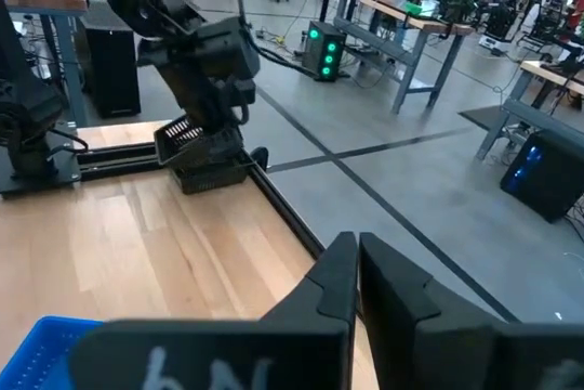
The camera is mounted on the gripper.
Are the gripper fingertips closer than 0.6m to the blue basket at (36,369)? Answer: yes
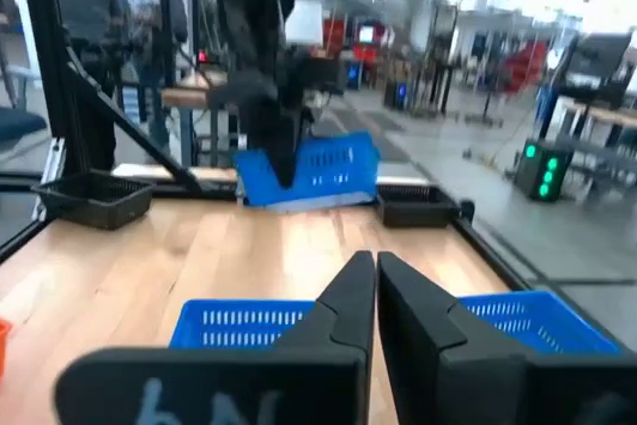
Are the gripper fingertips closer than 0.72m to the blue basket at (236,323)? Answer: yes
